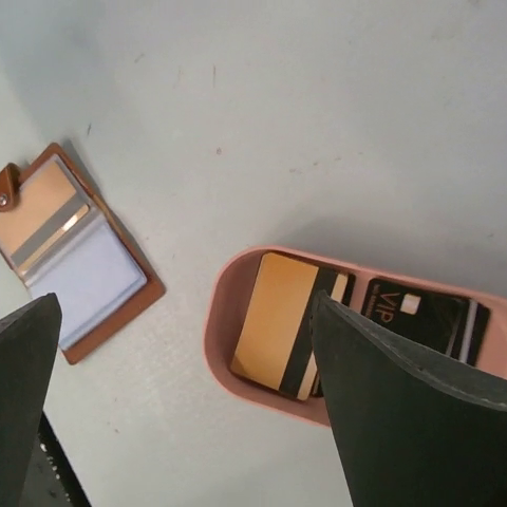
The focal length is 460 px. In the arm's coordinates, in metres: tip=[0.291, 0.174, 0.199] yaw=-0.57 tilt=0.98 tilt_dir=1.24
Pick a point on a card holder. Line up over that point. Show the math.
Card holder: at (74, 258)
Spot straight below the gripper: (265, 289)
Offset right in the image ~ -0.156 m
Offset up in the image ~ 0.023 m
Image right, in the arm's axes = (cos(yaw), sin(yaw)) = (cos(-0.57), sin(-0.57)) = (0.842, -0.540)
Image up, in the arm's axes = (-sin(yaw), cos(yaw)) = (0.540, 0.842)
Move = offset right * image right + offset up * image up = -0.156 * (0.842, -0.540) + 0.023 * (0.540, 0.842) = (-0.119, 0.104) m
Target = tip + move = (0.291, 0.174) + (-0.119, 0.104) = (0.172, 0.278) m
Length of the move = sqrt((-0.119)**2 + 0.104**2) = 0.158 m
Lined up before the move (within 0.02 m)? 0.158 >= 0.02, so no
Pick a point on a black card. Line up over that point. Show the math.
Black card: at (440, 319)
Spot straight below the gripper: (265, 289)
Offset right in the image ~ 0.105 m
Offset up in the image ~ -0.017 m
Image right, in the arm's axes = (cos(yaw), sin(yaw)) = (cos(-0.57), sin(-0.57)) = (0.842, -0.540)
Image up, in the arm's axes = (-sin(yaw), cos(yaw)) = (0.540, 0.842)
Move = offset right * image right + offset up * image up = 0.105 * (0.842, -0.540) + (-0.017) * (0.540, 0.842) = (0.079, -0.071) m
Target = tip + move = (0.291, 0.174) + (0.079, -0.071) = (0.370, 0.103) m
Length of the move = sqrt(0.079**2 + (-0.071)**2) = 0.106 m
Lined up before the move (within 0.02 m)? 0.106 >= 0.02, so no
